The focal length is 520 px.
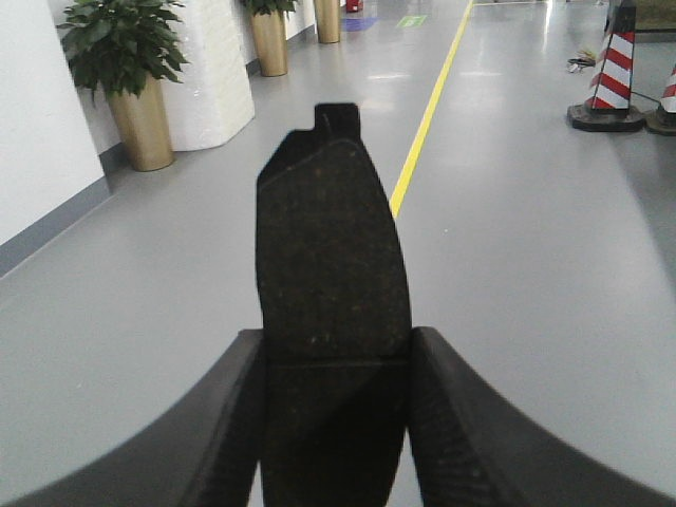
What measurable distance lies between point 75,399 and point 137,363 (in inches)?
7.65

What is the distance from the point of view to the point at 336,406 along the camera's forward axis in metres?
0.13

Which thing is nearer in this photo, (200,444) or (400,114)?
(200,444)

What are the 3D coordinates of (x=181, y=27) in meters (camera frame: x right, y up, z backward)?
(-0.862, 1.155, -2.905)

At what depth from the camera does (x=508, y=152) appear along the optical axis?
2.82 m

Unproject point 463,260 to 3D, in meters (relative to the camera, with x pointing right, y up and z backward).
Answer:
(0.477, -0.091, -1.972)

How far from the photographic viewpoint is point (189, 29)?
114.80 inches

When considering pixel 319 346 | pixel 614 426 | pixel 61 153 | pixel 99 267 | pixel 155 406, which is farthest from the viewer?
pixel 61 153

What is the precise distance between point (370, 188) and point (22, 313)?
219.7cm

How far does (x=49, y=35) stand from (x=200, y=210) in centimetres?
99.0

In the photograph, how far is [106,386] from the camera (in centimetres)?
159.2

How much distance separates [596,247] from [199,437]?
213.8 centimetres

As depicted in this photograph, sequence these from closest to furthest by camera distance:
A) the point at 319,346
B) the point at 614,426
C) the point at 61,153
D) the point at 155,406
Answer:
the point at 319,346, the point at 614,426, the point at 155,406, the point at 61,153

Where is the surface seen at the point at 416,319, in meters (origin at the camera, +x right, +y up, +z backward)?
(0.262, -0.274, -1.713)

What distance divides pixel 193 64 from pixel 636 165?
2405 millimetres

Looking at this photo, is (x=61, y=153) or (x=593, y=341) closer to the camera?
(x=593, y=341)

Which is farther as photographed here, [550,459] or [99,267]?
[99,267]

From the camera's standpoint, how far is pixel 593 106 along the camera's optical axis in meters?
3.01

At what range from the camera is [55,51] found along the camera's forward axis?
7.668 feet

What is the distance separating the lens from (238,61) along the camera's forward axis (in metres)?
3.43

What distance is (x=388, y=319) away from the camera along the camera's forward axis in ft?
0.41

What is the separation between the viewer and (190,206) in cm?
258.8

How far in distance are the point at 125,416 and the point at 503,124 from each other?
103.56 inches
